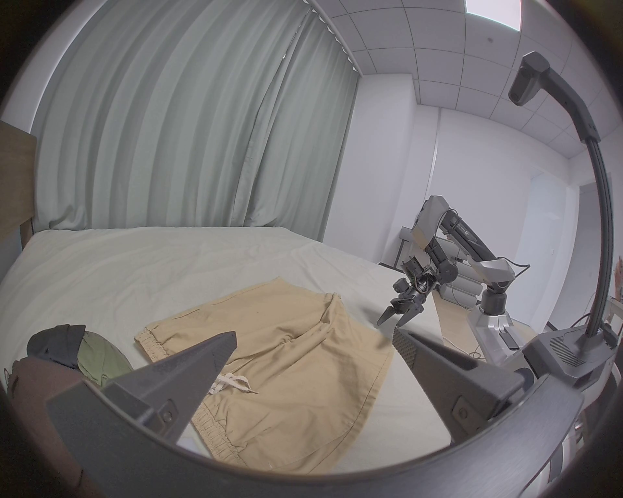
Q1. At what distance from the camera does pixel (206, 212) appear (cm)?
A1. Approx. 110.1 centimetres

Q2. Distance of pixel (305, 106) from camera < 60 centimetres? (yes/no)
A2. No

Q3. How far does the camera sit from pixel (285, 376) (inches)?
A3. Approx. 9.7 inches

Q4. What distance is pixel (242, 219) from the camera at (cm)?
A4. Approx. 133.1 centimetres

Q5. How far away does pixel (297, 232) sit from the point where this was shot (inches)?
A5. Approx. 80.7 inches

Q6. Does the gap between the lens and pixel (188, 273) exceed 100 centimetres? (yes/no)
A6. No

